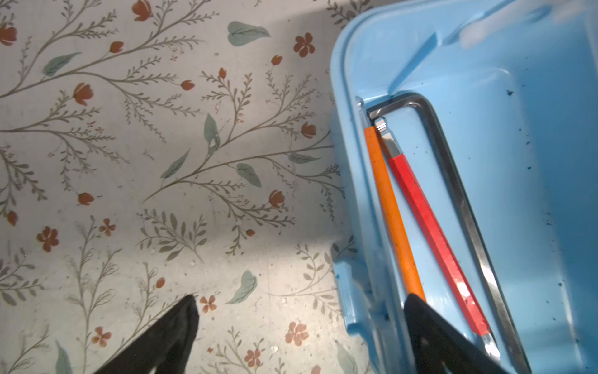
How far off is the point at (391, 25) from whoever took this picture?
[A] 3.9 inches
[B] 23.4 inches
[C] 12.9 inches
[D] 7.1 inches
[A]

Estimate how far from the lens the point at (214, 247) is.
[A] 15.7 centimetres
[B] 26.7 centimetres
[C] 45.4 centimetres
[A]

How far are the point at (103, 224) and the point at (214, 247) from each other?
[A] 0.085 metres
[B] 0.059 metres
[A]

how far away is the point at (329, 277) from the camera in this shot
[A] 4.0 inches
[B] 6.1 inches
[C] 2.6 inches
[B]

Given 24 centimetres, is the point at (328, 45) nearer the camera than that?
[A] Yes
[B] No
[A]

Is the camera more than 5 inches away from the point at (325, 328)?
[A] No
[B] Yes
[B]

